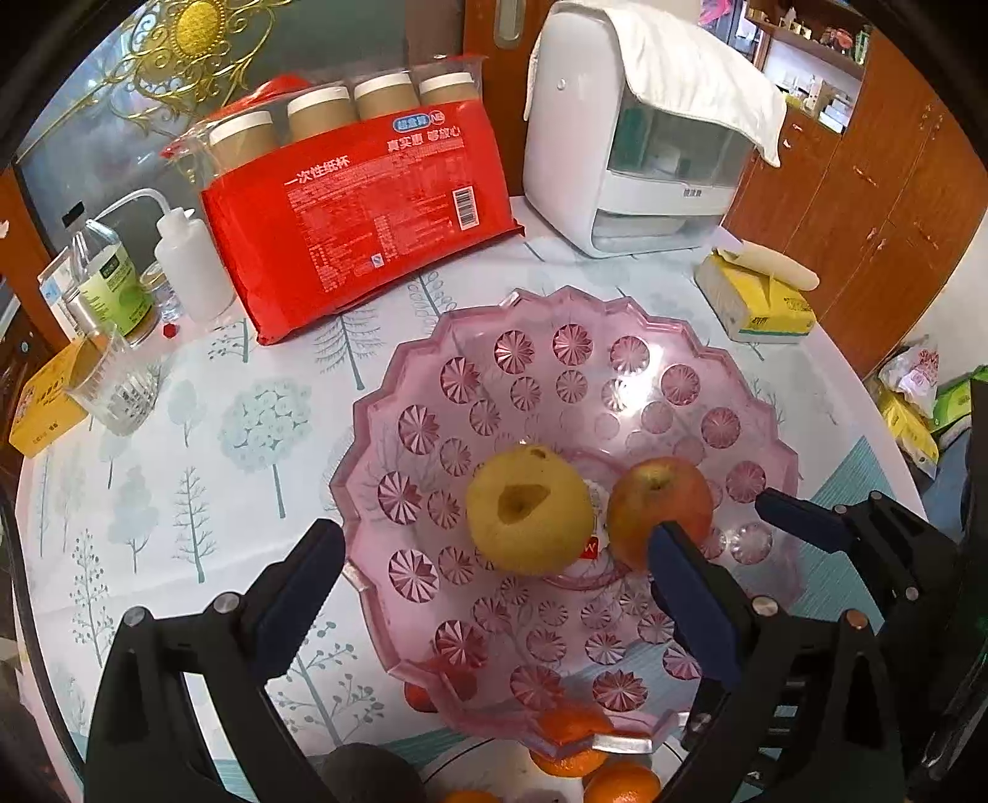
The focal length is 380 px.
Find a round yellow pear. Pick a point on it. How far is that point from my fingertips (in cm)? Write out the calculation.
Where the fingertips would meet: at (490, 517), depth ≈ 13.1 cm
Round yellow pear: at (528, 510), depth ≈ 18.3 cm
Forward = object depth − fingertip depth = 18.3 − 13.1 = 5.2 cm
Right of the fingertips ≈ 1.8 cm
Down from the fingertips ≈ 1.1 cm
Total distance = √(forward² + right² + down²) = √(5.2² + 1.8² + 1.1²) = 5.6 cm
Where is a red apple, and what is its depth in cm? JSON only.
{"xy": [661, 510], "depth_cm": 18.5}
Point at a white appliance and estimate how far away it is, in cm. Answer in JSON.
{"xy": [642, 142], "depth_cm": 26.6}
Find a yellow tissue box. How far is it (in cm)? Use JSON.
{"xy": [753, 297], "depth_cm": 31.2}
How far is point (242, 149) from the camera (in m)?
0.185
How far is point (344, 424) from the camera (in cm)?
26.6
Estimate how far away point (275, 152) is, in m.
0.196
